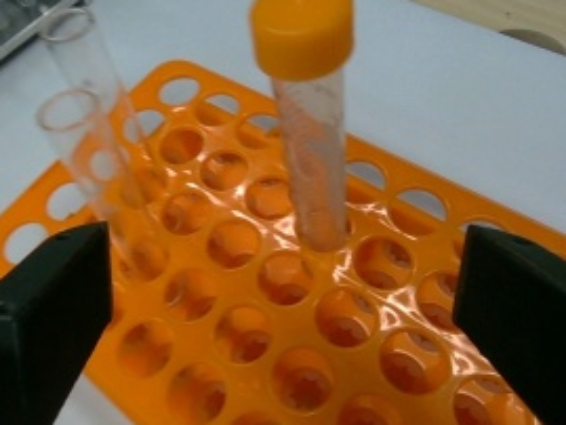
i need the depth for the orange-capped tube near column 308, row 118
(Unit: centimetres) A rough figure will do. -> 11 cm.
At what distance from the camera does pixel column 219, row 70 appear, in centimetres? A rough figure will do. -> 27 cm.
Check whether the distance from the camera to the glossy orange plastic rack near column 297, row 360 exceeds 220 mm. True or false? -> False.
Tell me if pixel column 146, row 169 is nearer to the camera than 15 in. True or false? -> True.
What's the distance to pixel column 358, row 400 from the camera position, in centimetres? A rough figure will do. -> 13 cm.
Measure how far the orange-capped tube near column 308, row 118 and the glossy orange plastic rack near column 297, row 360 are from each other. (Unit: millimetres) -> 73 mm.
